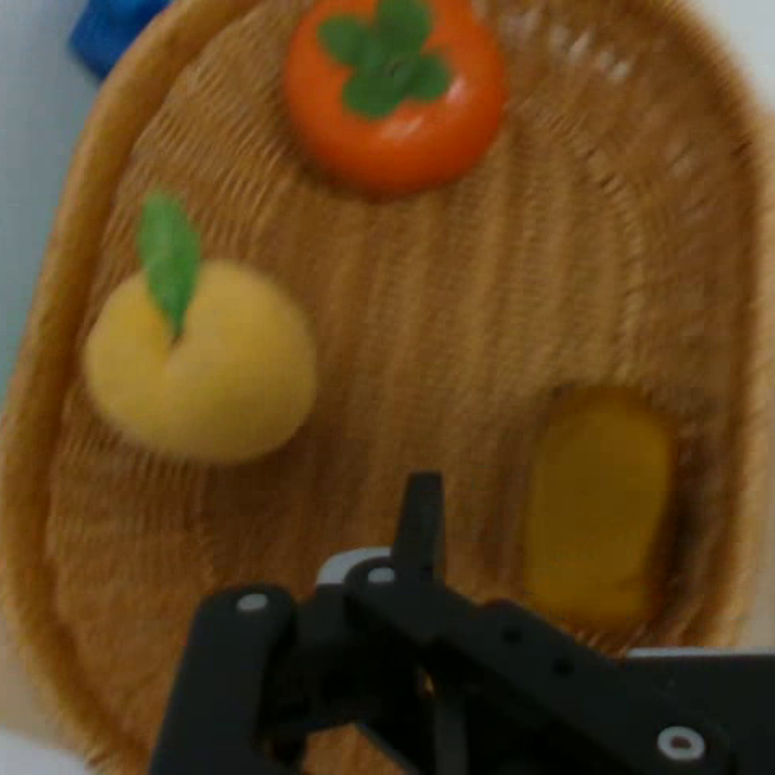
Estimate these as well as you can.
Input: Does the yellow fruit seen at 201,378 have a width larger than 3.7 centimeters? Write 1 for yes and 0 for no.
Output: 1
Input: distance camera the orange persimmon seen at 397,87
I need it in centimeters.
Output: 38.5 centimeters
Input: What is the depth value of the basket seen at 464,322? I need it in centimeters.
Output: 41.1 centimeters
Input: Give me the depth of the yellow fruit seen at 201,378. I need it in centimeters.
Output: 34.3 centimeters
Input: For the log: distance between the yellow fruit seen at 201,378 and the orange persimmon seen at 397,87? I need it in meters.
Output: 0.138 meters
